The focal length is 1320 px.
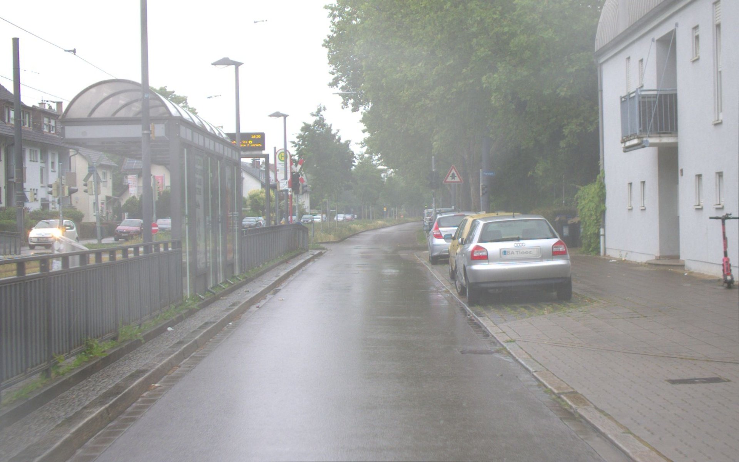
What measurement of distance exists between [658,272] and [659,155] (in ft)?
14.1

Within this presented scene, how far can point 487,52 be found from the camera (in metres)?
41.3

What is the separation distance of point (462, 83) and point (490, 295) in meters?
23.5

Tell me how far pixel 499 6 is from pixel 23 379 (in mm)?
34970

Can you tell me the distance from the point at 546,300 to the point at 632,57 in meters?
13.9

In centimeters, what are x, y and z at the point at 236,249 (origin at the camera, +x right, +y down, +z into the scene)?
(-231, 40, 2334)

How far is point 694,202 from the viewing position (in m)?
27.8

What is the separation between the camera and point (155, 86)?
17734 millimetres

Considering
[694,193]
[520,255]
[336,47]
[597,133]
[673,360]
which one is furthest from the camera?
[336,47]

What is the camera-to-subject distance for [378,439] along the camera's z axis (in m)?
8.90

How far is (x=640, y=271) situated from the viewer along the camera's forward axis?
2809 cm

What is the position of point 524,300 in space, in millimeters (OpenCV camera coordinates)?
(2655, 1237, 22282)

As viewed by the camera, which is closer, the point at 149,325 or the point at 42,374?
the point at 42,374

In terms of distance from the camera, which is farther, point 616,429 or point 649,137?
point 649,137

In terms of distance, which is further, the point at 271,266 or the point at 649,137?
the point at 271,266

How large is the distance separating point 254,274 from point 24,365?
54.9 ft

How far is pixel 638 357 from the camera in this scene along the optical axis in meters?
13.6

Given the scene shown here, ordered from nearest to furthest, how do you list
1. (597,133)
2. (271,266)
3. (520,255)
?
(520,255), (271,266), (597,133)

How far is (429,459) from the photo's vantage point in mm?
8204

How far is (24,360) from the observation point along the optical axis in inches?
362

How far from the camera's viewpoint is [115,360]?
38.9 ft

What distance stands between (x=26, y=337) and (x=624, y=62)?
2843 centimetres

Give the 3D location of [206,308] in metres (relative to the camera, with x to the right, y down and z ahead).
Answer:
(-2.18, 1.10, 17.86)
